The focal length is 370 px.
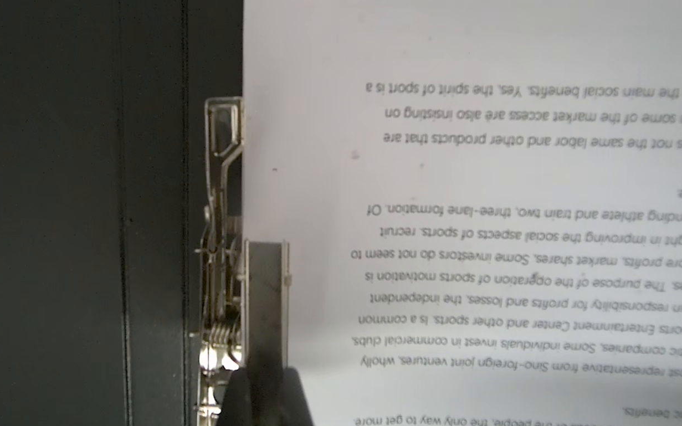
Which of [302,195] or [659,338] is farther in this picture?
[659,338]

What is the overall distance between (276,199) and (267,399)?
0.154 feet

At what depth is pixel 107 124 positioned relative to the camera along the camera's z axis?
4.24 inches

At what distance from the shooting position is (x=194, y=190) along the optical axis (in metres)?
0.119

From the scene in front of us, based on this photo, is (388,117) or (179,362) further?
(179,362)

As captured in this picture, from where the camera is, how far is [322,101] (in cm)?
10.2

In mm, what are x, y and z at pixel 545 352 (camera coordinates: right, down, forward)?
(59, 39, 131)

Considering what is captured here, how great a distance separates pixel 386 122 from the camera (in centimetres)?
10.6

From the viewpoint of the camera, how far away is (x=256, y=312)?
91mm

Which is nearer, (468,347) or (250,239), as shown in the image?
(250,239)

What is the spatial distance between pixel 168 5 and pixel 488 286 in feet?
0.415

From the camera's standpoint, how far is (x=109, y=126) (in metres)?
0.108

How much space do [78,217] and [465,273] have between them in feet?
0.410

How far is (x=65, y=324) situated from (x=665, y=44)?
19.8 centimetres

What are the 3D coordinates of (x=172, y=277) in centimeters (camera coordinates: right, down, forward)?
(-6.0, 2.1, 12.4)

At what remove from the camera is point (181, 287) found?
126 millimetres

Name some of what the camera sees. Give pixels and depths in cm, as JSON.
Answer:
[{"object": "metal clip", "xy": [223, 251], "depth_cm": 11.2}]

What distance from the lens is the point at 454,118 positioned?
0.109m
